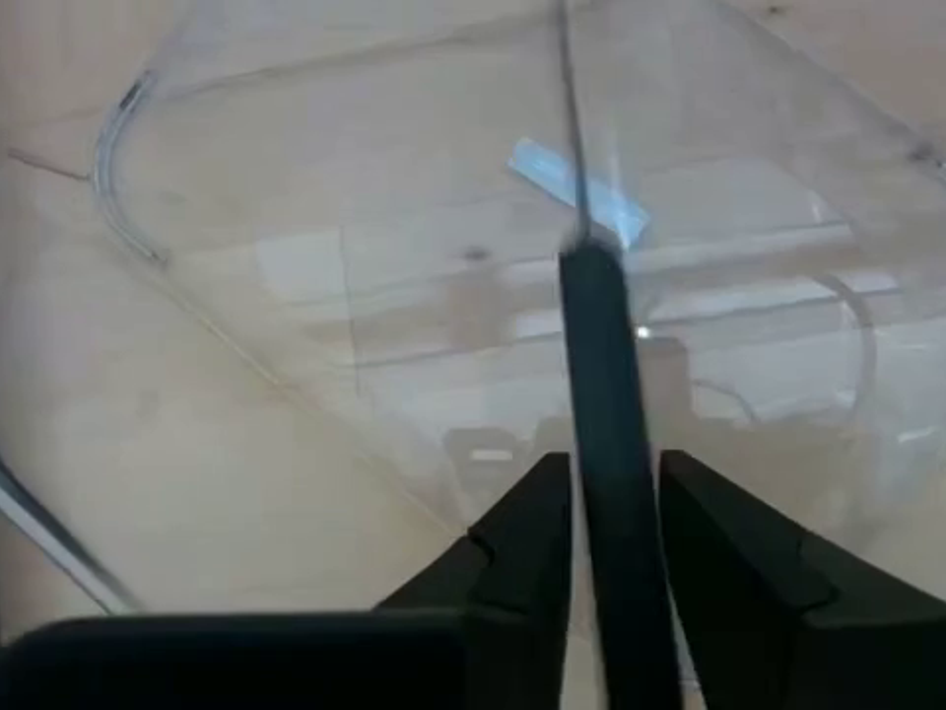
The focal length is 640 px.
Operator: In end-effector terms, how much left/right and up/down until the tool tip points at the knife located at column 602, row 426? Report lengths in metres.
Robot: left 0.001, up 0.005
